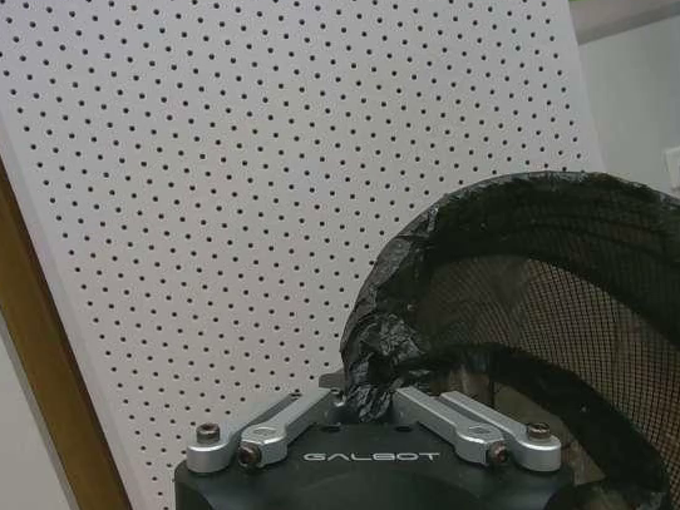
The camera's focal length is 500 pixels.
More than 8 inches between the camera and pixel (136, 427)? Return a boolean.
true
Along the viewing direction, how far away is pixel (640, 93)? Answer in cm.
102.3 centimeters
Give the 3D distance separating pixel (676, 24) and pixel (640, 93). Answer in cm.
15.1 centimeters
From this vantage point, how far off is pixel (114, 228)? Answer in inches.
16.8 inches
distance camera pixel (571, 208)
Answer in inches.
9.9 inches
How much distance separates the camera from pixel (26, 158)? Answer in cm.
41.5 centimeters
